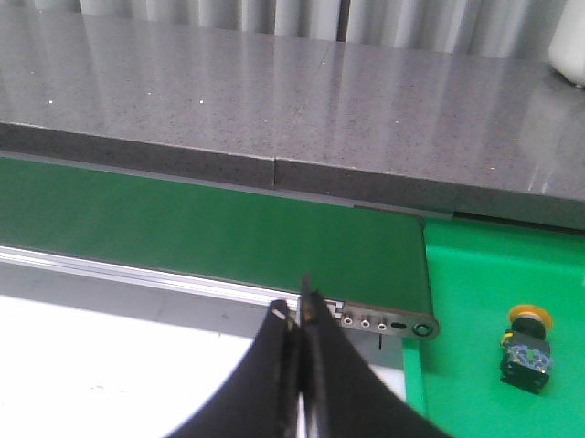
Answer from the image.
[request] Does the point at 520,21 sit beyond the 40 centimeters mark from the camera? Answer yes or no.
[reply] yes
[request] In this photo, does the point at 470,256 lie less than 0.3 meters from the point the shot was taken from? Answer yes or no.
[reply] no
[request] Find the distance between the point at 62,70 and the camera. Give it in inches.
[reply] It's 30.5 inches away.
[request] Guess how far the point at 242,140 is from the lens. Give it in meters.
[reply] The point at 242,140 sits about 0.586 meters away.
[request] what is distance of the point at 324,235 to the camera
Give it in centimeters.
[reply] Around 46.4 centimeters.
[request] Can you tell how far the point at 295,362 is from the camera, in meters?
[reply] Somewhere near 0.090 meters.
